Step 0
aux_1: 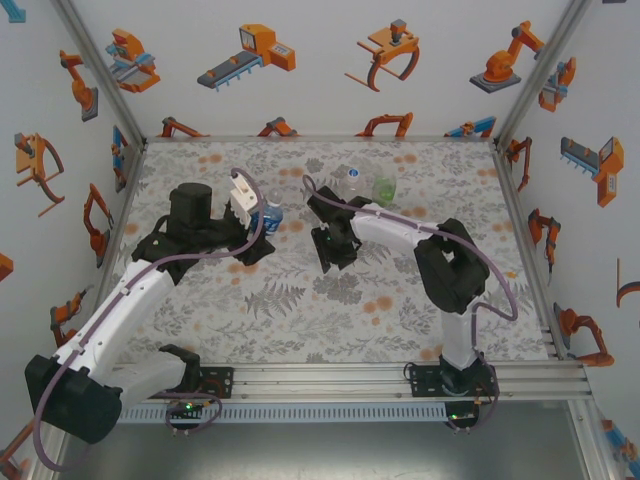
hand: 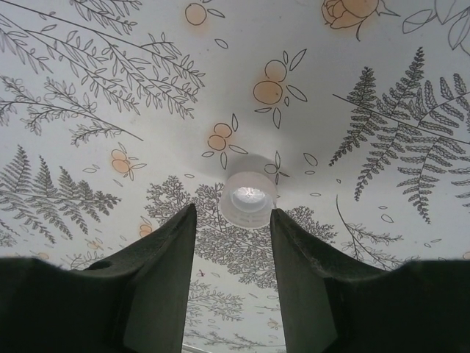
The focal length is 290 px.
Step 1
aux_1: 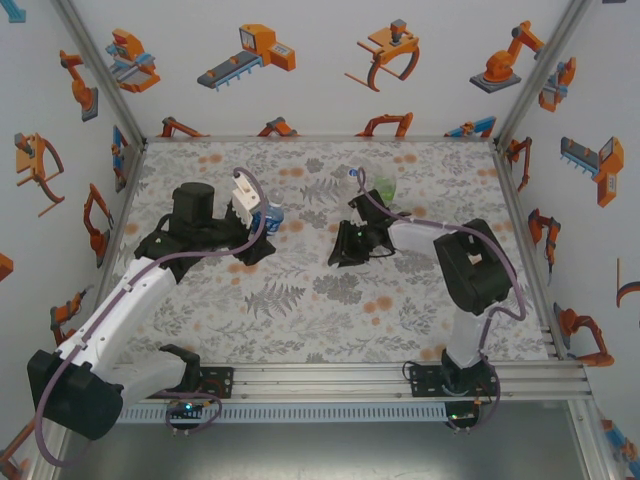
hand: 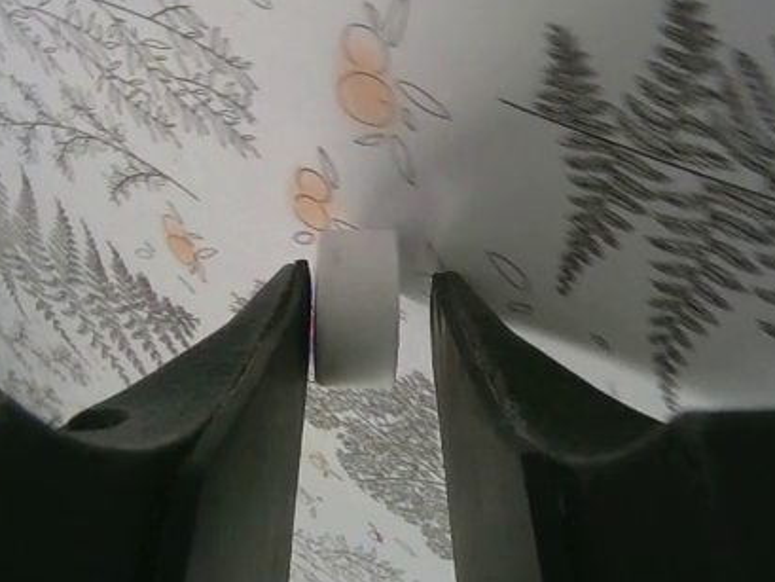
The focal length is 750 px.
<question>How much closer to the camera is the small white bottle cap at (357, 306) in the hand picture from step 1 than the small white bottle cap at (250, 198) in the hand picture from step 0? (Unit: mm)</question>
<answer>25 mm</answer>
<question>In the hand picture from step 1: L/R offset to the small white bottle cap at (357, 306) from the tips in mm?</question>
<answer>3 mm left</answer>
